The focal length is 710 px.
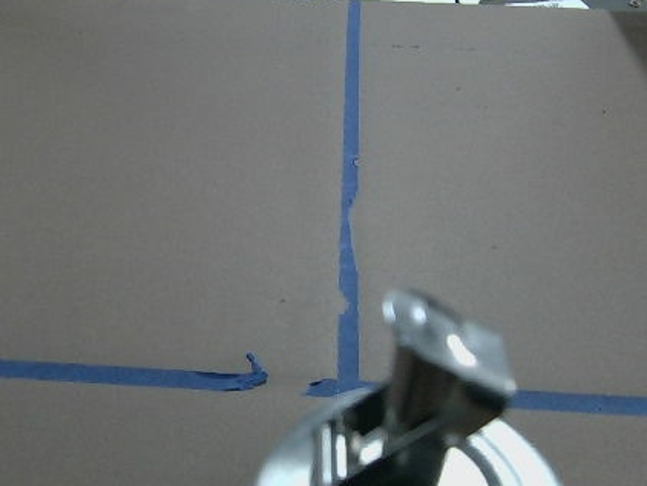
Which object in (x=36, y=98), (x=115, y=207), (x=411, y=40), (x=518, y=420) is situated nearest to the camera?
(x=518, y=420)

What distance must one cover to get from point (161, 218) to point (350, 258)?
0.111m

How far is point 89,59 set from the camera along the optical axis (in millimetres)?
525

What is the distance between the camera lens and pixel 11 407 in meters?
0.306

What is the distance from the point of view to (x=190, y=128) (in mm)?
468

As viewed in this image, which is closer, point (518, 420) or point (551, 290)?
point (518, 420)

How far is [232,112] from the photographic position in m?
0.484

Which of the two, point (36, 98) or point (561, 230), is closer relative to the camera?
point (561, 230)

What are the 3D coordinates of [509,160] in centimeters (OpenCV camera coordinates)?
(11.8, -5.2, 45.9)

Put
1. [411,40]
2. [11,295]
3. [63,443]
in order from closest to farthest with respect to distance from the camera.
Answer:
1. [63,443]
2. [11,295]
3. [411,40]

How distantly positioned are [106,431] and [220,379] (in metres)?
0.055

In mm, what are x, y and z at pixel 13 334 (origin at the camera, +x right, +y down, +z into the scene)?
(-151, 45, 336)

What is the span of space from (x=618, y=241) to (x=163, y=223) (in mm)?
257

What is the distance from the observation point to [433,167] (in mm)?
449

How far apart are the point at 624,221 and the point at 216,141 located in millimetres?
251

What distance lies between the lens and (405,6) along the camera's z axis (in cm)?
60.8

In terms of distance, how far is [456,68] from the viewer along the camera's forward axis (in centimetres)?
54.0

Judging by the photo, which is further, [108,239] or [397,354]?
[108,239]

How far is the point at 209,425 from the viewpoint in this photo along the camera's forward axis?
30.5 cm

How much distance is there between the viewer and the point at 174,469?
289mm

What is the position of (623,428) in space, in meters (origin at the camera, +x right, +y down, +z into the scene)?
(0.132, 0.082, 0.317)

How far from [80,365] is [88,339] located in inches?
0.62

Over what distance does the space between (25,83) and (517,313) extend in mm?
368
